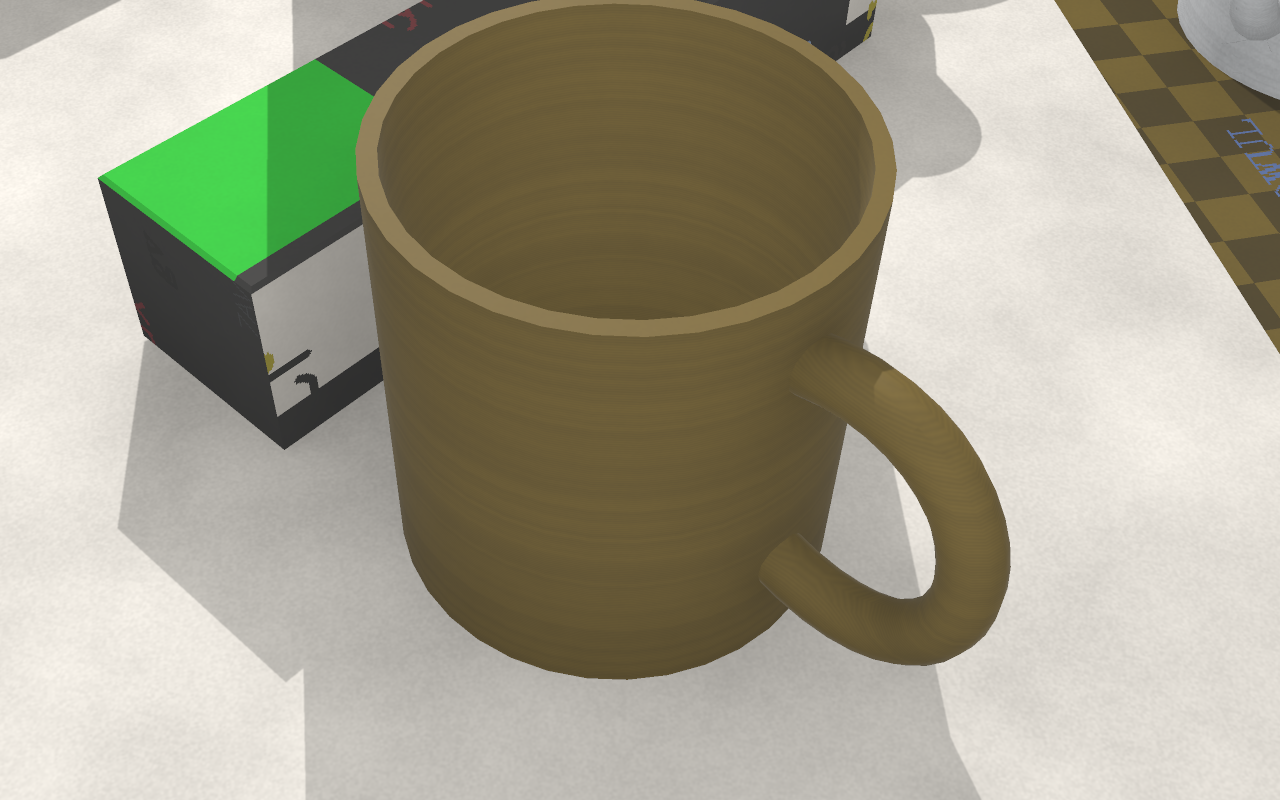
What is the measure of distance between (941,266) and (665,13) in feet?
0.344

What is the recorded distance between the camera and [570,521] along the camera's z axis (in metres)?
0.221

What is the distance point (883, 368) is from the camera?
20.2 centimetres

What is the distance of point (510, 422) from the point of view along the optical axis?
0.685 feet

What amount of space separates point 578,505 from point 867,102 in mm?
73

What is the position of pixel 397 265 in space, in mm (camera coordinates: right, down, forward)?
(-32, -18, 203)

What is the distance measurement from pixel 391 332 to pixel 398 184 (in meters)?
0.027

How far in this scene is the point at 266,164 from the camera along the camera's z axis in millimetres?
272

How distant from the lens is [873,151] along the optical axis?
8.60 inches

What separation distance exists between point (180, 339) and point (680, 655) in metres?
0.113

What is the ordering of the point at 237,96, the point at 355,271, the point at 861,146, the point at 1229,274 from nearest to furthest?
the point at 861,146 < the point at 355,271 < the point at 1229,274 < the point at 237,96

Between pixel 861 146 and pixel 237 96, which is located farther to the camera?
pixel 237 96

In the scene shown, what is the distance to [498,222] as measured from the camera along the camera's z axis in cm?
26.5

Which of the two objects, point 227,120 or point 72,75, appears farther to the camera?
point 72,75

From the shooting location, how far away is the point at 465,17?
30.5 centimetres

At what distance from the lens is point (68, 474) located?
0.906 ft

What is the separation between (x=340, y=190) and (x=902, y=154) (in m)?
0.138

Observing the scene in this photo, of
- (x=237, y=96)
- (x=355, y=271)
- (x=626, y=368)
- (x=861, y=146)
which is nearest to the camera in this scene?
(x=626, y=368)

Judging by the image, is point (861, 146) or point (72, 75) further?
point (72, 75)

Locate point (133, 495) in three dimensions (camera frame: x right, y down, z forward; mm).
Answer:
(-91, 17, 274)

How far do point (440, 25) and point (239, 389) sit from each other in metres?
0.083

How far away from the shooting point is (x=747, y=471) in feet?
0.719

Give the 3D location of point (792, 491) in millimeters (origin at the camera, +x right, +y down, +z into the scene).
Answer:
(23, 14, 232)
